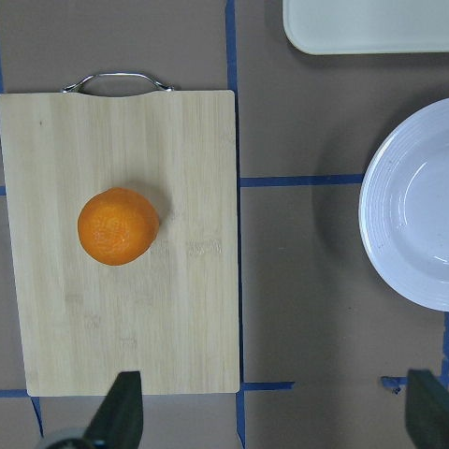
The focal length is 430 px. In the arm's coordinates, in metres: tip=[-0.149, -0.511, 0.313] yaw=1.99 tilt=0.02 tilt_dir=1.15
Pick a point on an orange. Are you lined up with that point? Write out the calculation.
Orange: pixel (118, 220)
Where the gripper would land: (245, 241)
Offset right in the picture ~ -0.118 m
Offset up in the picture ~ 0.035 m
Picture right, in the arm's axes = (cos(yaw), sin(yaw)) = (cos(1.99), sin(1.99)) = (-0.407, 0.913)
Picture up, in the arm's axes = (-sin(yaw), cos(yaw)) = (-0.913, -0.407)
Move = offset right * picture right + offset up * picture up = -0.118 * (-0.407, 0.913) + 0.035 * (-0.913, -0.407) = (0.016, -0.122) m
Goal = tip + move = (-0.149, -0.511) + (0.016, -0.122) = (-0.133, -0.633) m
Length of the move = sqrt(0.016**2 + (-0.122)**2) = 0.123 m
Lined up (within 0.02 m)? 0.123 >= 0.02, so no
